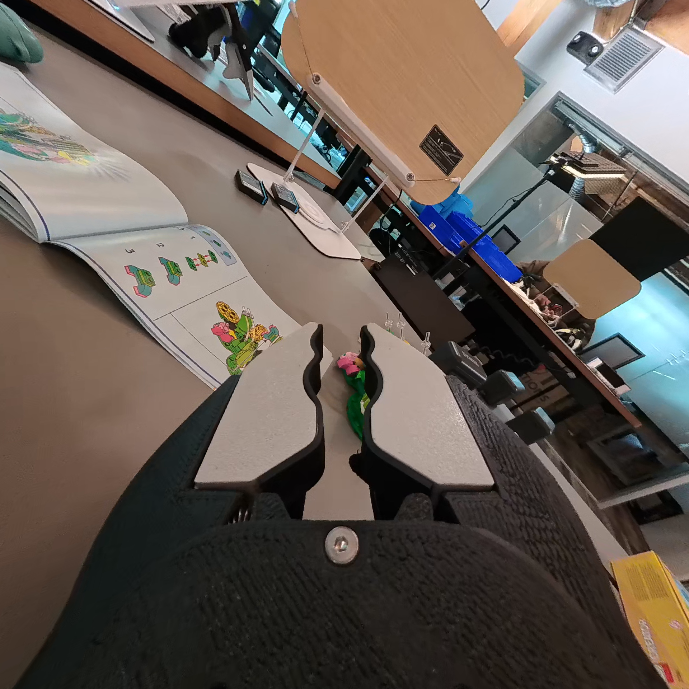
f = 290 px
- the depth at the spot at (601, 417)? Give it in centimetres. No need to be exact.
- ~357 centimetres.
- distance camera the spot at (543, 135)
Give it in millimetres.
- ~3250 millimetres.
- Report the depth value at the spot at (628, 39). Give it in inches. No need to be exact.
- ~106 inches.
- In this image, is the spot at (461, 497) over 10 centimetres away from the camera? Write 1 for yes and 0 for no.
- 0
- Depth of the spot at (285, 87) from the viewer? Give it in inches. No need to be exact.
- ~90 inches.
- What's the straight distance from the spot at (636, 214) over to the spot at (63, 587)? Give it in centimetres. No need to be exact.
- ~175 centimetres.
